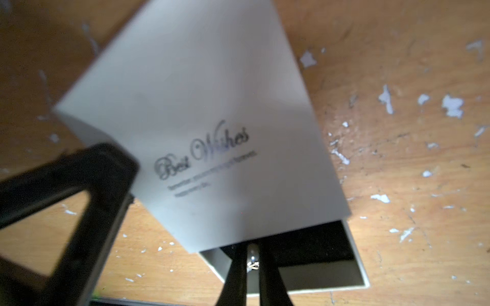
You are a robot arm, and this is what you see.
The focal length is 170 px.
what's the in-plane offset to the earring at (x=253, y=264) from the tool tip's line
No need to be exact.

Left 0 cm and down 1 cm.

